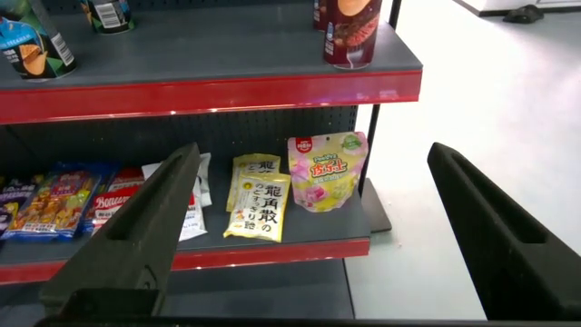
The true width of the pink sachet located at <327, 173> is 16 cm.
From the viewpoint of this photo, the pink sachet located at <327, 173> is 69 cm away.
